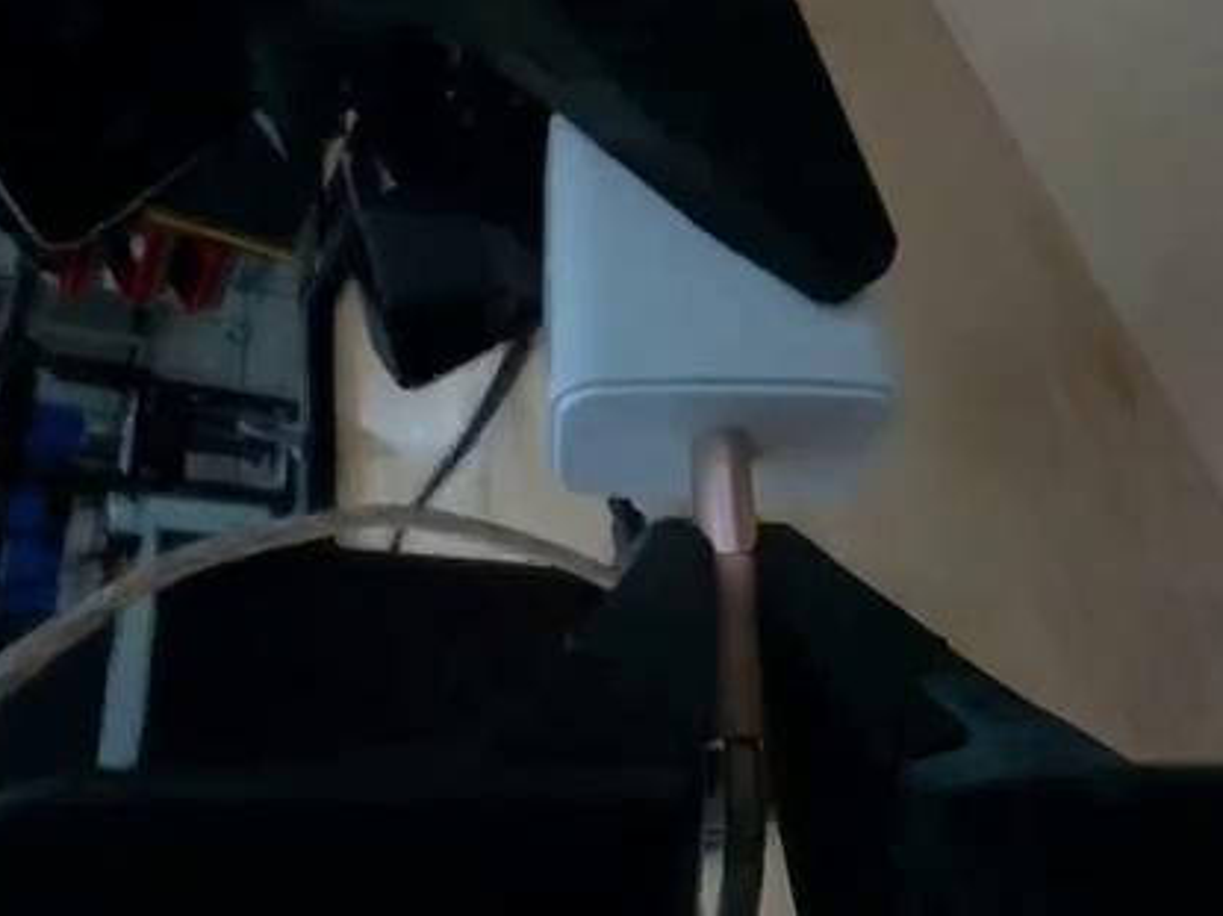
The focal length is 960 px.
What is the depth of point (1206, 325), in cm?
17.0
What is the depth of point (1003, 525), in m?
0.198
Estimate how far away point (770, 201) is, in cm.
10.9
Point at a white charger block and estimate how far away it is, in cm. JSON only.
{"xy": [696, 351], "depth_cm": 10.7}
